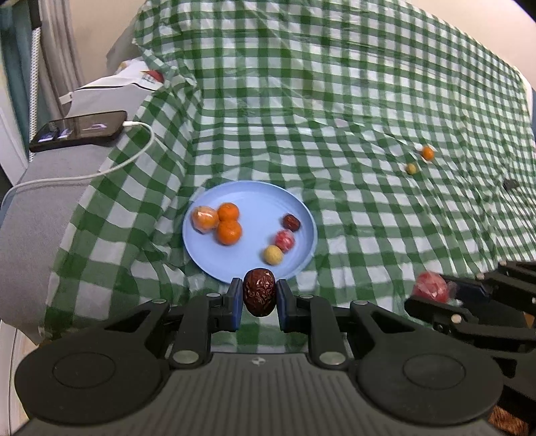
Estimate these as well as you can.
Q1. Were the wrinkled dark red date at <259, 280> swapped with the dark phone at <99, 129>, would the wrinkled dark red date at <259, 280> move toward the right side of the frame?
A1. no

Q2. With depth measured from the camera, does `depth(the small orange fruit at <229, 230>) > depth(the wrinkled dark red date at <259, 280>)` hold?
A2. yes

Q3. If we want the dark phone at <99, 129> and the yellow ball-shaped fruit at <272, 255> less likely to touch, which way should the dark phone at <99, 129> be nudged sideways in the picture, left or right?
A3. left

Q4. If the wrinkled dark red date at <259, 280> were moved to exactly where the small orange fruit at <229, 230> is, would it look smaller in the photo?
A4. yes

